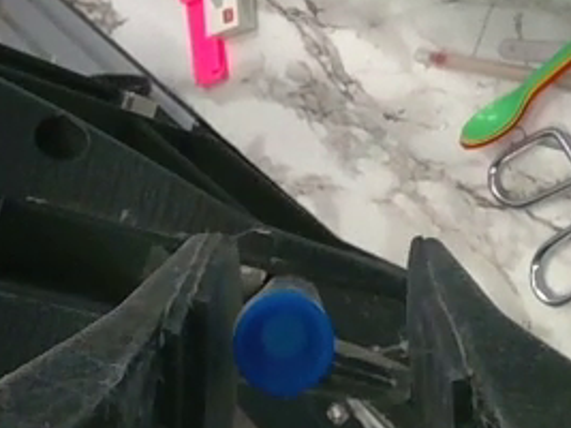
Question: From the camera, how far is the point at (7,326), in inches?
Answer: ~6.9 inches

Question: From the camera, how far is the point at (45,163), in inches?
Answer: ~6.8 inches

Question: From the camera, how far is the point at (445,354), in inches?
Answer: ~3.7 inches

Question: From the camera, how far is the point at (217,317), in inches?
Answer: ~4.6 inches

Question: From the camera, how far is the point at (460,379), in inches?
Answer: ~3.5 inches

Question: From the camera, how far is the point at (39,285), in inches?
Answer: ~7.4 inches

